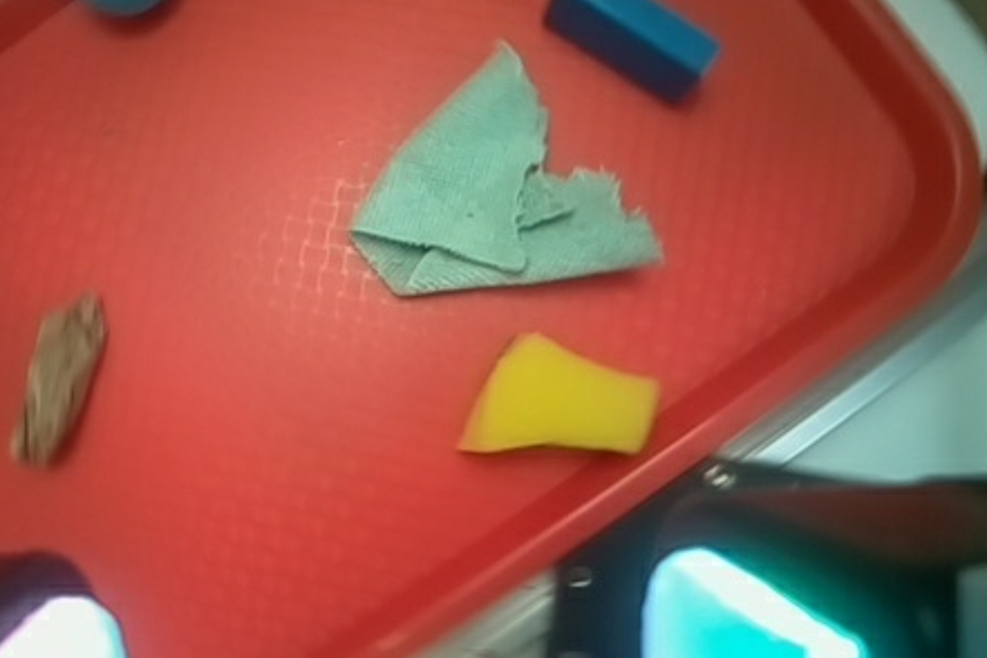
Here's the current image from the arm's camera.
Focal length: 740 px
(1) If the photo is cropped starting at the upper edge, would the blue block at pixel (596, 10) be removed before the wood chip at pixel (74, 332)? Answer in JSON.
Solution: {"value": "yes"}
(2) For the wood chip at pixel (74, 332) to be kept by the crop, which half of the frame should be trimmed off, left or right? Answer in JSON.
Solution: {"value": "right"}
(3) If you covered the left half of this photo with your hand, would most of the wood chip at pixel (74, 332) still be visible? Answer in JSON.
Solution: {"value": "no"}
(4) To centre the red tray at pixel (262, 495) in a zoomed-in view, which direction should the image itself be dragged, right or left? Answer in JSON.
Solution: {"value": "right"}
